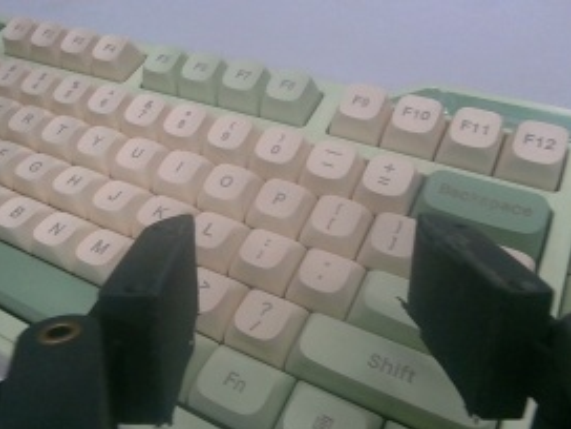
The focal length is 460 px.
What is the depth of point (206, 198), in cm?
14.8
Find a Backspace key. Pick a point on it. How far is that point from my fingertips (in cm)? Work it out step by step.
Where the fingertips would meet: at (308, 278), depth ≈ 11.2 cm
Backspace key: at (483, 209), depth ≈ 12.9 cm
Forward = object depth − fingertip depth = 12.9 − 11.2 = 1.7 cm
Right of the fingertips ≈ 5.1 cm
Down from the fingertips ≈ -1.9 cm
Total distance = √(forward² + right² + down²) = √(1.7² + 5.1² + (-1.9)²) = 5.7 cm
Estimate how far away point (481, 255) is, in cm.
7.9
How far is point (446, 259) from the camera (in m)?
0.084
